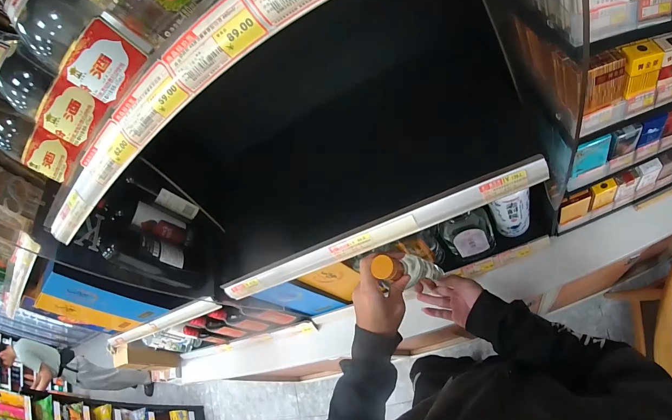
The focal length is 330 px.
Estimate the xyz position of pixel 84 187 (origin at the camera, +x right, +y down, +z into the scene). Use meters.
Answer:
(-0.255, -0.028, 0.265)

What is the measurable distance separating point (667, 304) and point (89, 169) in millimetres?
1025

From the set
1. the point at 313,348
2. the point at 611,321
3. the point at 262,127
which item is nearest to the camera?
the point at 262,127

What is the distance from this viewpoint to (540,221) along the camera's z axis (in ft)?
1.826

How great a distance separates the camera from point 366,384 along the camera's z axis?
399mm

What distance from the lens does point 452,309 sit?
534mm

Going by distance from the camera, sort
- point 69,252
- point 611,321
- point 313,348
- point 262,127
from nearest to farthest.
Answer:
point 69,252 → point 262,127 → point 313,348 → point 611,321

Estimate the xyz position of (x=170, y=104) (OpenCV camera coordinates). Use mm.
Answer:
(-121, -78, 213)

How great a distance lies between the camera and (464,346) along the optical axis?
1346 millimetres

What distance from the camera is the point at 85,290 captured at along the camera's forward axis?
478 mm

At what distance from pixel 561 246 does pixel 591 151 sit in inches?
11.74

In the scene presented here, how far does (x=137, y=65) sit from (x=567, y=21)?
1.130 ft

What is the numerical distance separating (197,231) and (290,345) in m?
0.421

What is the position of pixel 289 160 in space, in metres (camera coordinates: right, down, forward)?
(-0.099, -0.105, 0.700)

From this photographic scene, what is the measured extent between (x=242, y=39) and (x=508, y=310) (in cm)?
46.4

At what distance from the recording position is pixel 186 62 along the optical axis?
19.1cm

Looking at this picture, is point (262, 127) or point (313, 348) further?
point (313, 348)

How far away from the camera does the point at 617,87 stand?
25.4 cm

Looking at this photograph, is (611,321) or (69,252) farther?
(611,321)

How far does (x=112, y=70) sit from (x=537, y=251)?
0.731m

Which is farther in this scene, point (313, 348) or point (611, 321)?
point (611, 321)

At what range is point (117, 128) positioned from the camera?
0.224 meters

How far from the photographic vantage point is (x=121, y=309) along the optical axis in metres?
0.553
